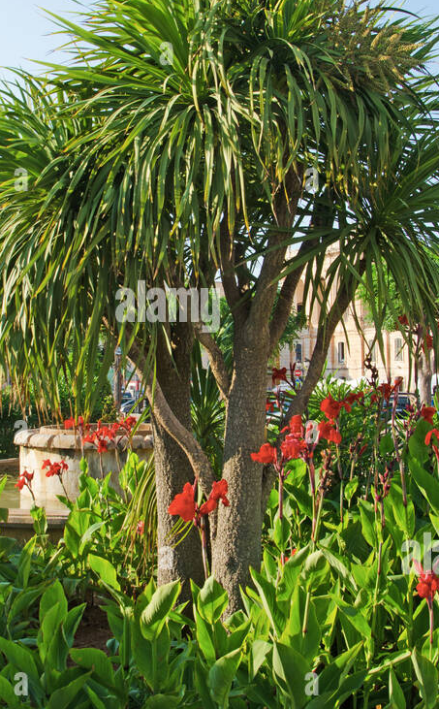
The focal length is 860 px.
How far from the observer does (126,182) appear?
363 centimetres

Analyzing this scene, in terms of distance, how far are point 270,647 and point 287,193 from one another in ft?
7.34

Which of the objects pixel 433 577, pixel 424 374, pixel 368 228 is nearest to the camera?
pixel 433 577

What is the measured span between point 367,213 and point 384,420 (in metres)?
2.60

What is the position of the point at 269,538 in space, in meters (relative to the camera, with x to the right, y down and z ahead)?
(0.26, 0.96, 4.48)

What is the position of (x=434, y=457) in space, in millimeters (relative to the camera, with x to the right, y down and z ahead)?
(1097, 525, 4455)

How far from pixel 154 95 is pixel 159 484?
2117mm

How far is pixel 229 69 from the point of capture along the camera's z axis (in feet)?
12.5

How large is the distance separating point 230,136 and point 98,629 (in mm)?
3058

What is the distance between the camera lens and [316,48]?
3.80 m

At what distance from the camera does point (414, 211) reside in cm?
406

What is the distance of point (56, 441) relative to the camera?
24.4ft

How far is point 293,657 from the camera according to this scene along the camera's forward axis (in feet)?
9.08

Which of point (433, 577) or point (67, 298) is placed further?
point (67, 298)

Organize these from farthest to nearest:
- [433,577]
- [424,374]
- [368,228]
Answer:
[424,374] → [368,228] → [433,577]

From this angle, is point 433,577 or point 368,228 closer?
point 433,577

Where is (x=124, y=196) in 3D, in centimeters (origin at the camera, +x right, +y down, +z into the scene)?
(-41, -68, 364)

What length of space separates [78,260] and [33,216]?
37 centimetres

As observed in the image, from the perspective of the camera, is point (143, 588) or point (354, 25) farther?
point (143, 588)

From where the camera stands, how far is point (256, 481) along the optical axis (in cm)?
424

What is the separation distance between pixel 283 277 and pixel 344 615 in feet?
6.20

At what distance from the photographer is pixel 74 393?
4300 mm

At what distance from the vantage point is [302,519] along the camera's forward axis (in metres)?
4.51
